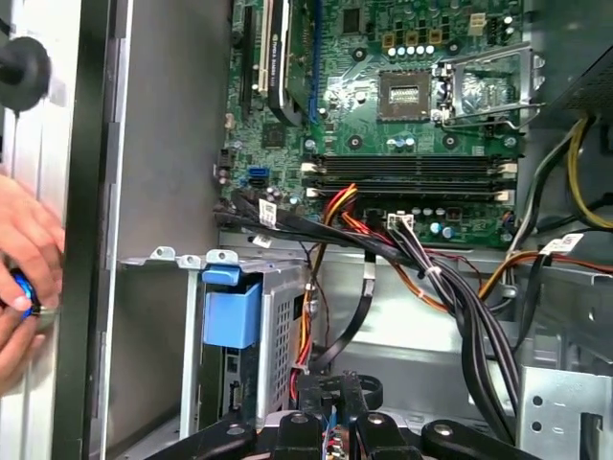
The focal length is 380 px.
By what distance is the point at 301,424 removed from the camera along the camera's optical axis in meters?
0.107

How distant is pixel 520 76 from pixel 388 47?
0.101 m

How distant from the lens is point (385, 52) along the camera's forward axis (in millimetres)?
309

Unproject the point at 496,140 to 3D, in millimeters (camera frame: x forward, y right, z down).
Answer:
(288, 147, -71)

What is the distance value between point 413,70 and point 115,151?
232mm

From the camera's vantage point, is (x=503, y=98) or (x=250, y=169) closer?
(x=503, y=98)

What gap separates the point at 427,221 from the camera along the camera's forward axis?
29.6 cm

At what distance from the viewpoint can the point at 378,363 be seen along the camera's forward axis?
32.1 cm

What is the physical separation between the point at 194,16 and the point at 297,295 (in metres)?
0.226

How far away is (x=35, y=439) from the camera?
1.352ft

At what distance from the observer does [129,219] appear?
230mm

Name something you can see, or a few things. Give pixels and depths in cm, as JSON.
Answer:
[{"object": "case", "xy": [97, 241], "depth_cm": 19.1}]

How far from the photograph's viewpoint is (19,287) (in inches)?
14.36

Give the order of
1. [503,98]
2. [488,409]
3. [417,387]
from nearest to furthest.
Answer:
[488,409], [503,98], [417,387]

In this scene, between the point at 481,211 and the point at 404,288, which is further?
the point at 404,288

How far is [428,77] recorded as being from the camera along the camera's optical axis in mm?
300

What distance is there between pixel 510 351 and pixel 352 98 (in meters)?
0.222

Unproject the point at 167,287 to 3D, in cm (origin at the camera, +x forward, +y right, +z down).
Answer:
(27.8, -10.1, 4.0)
